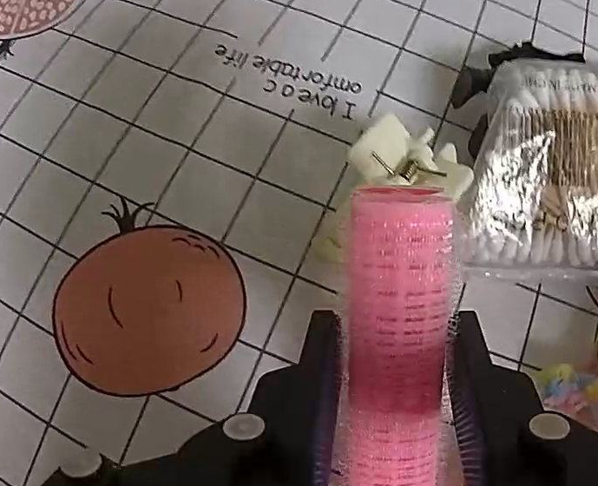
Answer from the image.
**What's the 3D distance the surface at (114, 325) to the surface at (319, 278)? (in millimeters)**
77mm

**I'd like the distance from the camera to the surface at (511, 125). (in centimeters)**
16.7cm

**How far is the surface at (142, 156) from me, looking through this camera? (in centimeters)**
20.8cm

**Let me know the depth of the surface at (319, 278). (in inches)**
7.6in

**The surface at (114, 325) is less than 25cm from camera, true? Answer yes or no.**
yes

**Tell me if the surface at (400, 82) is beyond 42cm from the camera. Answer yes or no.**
no

